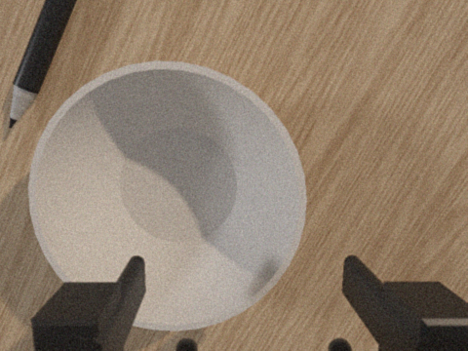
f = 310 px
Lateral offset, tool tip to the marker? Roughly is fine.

4in left

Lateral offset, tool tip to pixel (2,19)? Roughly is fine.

5in left

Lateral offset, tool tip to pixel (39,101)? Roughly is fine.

4in left

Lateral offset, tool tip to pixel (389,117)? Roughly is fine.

3in right

